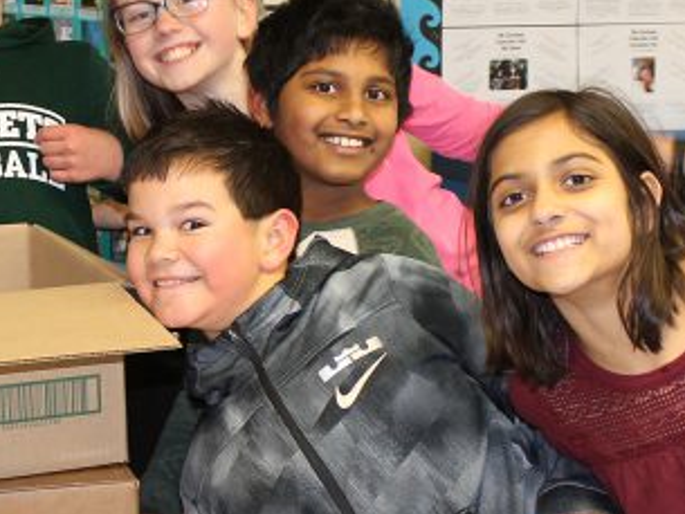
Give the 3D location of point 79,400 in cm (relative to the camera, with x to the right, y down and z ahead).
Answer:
(-23, 13, 148)

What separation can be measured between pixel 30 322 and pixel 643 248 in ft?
1.89

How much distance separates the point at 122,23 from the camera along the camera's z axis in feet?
6.58

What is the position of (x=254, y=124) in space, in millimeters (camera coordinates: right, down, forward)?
(-89, -134, 1701)

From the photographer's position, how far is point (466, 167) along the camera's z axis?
297 centimetres

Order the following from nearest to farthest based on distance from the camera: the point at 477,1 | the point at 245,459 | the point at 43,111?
1. the point at 245,459
2. the point at 43,111
3. the point at 477,1

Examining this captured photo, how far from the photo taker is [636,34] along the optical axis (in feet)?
10.9

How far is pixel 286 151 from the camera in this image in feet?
5.63

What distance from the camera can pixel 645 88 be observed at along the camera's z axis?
11.0 ft

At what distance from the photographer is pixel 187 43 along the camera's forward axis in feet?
6.45

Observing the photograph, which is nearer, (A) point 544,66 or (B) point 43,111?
(B) point 43,111

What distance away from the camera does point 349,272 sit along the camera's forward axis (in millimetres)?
1604

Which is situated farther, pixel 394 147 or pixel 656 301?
pixel 394 147

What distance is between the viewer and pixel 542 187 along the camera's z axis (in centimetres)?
158

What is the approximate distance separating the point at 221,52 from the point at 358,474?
0.66m

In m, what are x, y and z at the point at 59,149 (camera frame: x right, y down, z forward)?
(-0.34, -0.13, 2.00)

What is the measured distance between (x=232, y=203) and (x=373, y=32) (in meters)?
0.48

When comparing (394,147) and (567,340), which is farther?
(394,147)

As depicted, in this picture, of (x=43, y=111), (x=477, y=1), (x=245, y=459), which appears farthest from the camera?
(x=477, y=1)

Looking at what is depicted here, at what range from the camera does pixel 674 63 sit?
3.37 meters

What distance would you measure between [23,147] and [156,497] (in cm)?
49

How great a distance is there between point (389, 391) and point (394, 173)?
673mm

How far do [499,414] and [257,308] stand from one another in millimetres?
274
